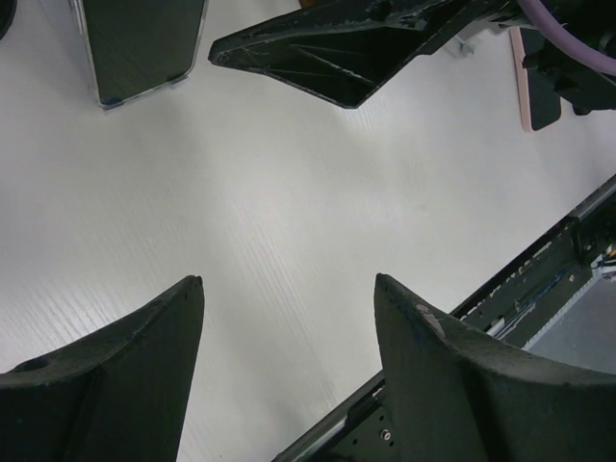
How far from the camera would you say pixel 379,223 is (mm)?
441 millimetres

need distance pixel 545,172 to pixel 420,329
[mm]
587 millimetres

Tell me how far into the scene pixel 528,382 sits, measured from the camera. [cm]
5.6 centimetres

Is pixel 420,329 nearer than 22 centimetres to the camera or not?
yes

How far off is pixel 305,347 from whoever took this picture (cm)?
40.9 centimetres

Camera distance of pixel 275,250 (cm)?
38.0 centimetres

